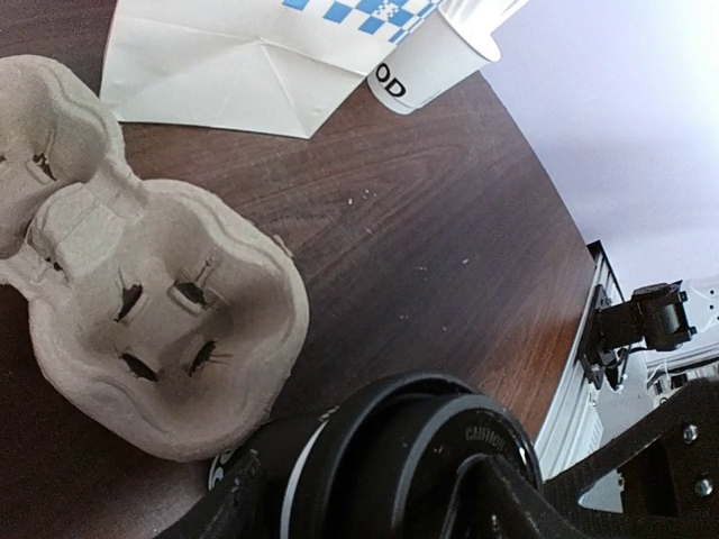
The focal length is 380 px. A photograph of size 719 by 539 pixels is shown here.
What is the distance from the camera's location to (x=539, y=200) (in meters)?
0.51

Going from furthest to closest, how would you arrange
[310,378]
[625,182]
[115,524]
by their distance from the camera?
1. [625,182]
2. [310,378]
3. [115,524]

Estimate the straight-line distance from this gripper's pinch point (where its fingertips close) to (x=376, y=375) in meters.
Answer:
0.14

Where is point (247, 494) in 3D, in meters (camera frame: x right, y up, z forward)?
(-0.029, -0.050, 0.076)

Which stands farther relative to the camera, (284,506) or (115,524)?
(115,524)

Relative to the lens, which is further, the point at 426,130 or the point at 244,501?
the point at 426,130

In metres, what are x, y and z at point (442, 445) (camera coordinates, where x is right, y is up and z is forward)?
(0.018, -0.040, 0.086)

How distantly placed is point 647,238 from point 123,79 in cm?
78.8

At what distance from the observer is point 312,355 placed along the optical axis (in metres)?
0.21

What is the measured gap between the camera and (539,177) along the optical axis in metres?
0.55

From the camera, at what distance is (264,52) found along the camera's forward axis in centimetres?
16.9

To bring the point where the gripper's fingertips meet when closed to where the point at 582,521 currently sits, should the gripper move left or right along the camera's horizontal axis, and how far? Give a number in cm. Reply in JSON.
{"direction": "right", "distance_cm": 6.8}

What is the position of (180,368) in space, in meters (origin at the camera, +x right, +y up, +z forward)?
(-0.087, -0.040, 0.156)

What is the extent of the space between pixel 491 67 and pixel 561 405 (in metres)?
0.58

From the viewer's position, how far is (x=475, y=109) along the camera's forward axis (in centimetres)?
48.0

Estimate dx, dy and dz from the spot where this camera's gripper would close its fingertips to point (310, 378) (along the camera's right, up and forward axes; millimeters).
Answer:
(-34, -2, 114)

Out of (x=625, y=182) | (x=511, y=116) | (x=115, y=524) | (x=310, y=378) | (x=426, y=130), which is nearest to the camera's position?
(x=115, y=524)

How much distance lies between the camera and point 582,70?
1.683 feet

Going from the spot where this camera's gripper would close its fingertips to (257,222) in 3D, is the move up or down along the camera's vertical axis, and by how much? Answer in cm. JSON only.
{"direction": "up", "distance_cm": 8.8}

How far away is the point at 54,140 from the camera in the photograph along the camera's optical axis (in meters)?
0.13

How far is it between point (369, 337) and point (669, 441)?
7.09 inches

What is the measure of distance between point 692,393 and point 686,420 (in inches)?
0.44

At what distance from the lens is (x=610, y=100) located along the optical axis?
0.51 metres

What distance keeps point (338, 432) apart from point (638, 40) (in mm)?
711

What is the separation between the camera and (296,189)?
0.798 ft

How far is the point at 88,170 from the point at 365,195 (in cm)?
19.4

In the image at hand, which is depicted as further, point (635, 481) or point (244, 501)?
point (635, 481)
